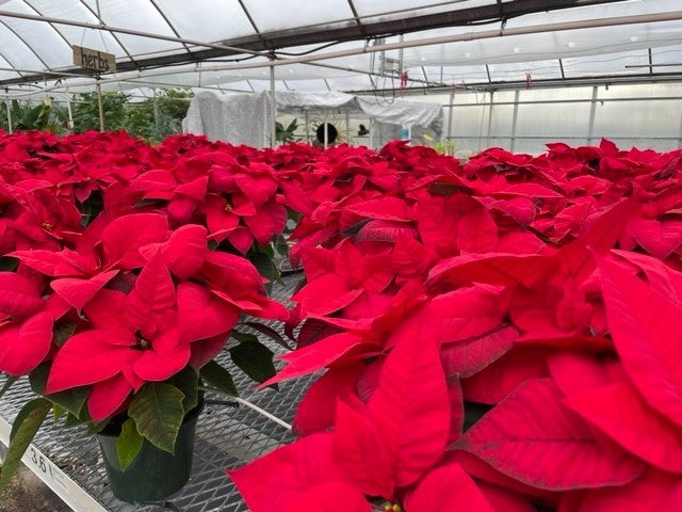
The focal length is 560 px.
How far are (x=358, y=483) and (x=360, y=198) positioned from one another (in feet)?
2.25

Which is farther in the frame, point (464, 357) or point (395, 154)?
point (395, 154)

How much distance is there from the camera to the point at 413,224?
0.73 metres

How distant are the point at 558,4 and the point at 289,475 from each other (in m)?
3.63

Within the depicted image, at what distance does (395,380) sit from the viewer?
1.04ft

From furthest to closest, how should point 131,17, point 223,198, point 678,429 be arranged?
point 131,17, point 223,198, point 678,429

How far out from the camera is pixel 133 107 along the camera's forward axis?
11.9 m

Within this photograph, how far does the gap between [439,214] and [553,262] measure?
1.02 feet

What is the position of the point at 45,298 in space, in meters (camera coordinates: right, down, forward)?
(-0.37, 0.05, 0.71)

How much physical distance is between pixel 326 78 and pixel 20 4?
428 centimetres

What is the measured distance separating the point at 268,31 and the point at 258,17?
5.7 inches

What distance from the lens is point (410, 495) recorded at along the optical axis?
0.29 metres

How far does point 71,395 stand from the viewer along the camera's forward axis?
0.61 meters

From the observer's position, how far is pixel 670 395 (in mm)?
255

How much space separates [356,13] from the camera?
14.6ft

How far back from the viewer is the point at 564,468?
0.26m

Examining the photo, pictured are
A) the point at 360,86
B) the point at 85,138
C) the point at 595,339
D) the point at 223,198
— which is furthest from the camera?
the point at 360,86

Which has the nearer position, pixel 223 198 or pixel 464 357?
pixel 464 357

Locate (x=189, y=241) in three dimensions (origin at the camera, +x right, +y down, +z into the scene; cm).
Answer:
(-17, -2, 63)

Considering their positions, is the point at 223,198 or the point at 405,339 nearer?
the point at 405,339

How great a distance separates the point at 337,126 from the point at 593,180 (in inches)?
416

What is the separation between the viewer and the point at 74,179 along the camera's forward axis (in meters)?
1.51

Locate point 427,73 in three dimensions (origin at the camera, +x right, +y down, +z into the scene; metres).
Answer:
(1.47, -3.10, 9.56)
